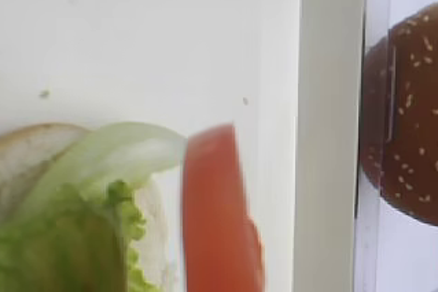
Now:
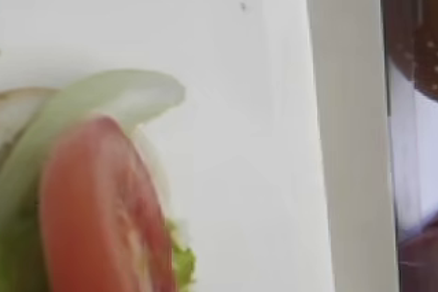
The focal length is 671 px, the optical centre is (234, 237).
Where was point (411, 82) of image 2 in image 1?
[377, 189]
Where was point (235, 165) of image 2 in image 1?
hidden
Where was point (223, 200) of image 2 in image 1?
hidden
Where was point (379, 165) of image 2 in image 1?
[344, 254]
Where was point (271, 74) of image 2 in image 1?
[259, 160]
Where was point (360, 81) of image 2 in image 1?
[334, 179]
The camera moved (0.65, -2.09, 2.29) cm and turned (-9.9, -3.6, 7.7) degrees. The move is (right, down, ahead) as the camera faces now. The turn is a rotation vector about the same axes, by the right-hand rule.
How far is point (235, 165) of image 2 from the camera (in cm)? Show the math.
In image 1: hidden, so can't triangulate
Depth: about 21.4 cm
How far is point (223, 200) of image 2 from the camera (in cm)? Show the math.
In image 1: hidden, so can't triangulate
Depth: about 21.1 cm
